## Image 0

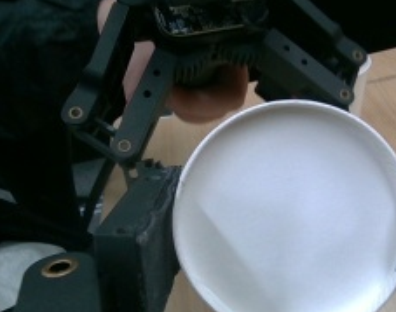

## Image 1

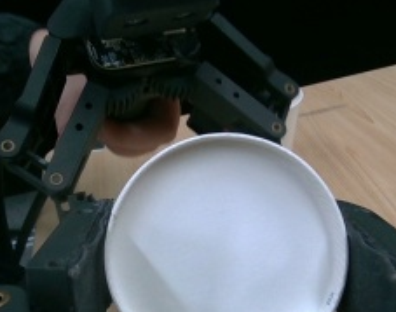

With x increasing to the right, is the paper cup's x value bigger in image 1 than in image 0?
No.
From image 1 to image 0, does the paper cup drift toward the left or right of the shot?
Right.
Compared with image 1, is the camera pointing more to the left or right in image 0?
Left.
